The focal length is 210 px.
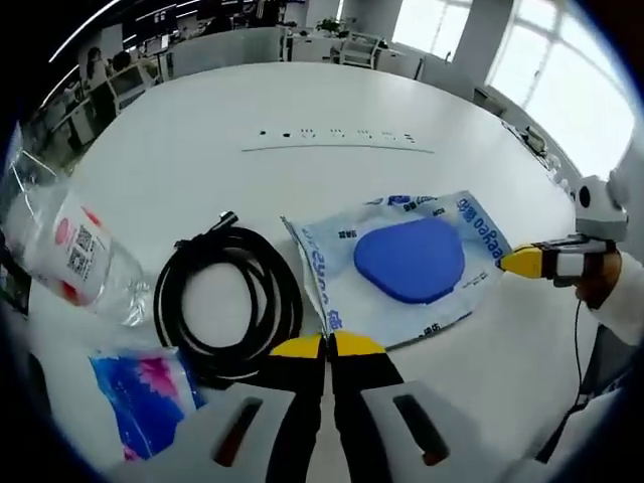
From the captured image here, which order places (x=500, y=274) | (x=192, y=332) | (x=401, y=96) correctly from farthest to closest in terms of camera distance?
(x=401, y=96)
(x=500, y=274)
(x=192, y=332)

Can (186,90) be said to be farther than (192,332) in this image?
Yes

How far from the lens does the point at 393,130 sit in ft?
1.021

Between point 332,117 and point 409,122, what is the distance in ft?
0.526

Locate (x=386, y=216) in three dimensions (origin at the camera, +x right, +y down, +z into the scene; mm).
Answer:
(53, -21, 188)

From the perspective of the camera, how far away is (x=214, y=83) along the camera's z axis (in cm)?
38.5

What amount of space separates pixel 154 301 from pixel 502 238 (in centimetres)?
31.6

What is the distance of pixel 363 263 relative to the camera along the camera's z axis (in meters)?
0.156

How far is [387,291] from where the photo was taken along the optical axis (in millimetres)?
149

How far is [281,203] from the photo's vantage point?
0.190 metres

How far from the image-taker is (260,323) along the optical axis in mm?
123

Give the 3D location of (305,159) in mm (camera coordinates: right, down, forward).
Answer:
(-26, -92, 231)

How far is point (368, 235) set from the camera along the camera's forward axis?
0.170 meters

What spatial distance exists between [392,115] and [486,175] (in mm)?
215

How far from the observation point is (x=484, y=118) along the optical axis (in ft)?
2.093

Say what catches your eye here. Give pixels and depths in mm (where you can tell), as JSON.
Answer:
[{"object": "round white table", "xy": [201, 121], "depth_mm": 264}, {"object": "coiled black cable", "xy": [236, 302]}, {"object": "blue-pink packet", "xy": [141, 397]}, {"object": "clear water bottle", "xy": [70, 257]}, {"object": "white power strip", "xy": [337, 138], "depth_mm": 266}]

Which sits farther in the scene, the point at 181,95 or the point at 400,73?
the point at 400,73

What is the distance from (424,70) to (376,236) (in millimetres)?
1296
